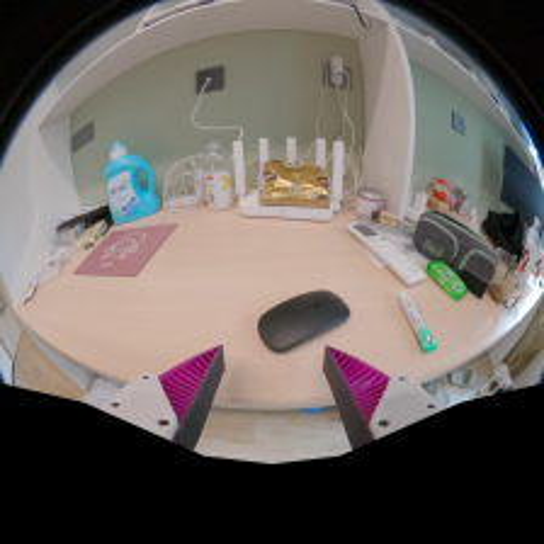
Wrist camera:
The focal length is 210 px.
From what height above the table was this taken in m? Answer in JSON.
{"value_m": 0.206}

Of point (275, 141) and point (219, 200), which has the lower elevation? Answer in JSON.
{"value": "point (219, 200)"}

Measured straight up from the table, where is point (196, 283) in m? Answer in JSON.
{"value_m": 0.000}

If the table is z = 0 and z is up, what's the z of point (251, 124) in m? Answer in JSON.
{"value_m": 0.229}

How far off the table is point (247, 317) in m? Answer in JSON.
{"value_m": 0.000}

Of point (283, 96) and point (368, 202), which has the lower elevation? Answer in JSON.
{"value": "point (368, 202)"}

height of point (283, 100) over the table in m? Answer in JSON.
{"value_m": 0.304}

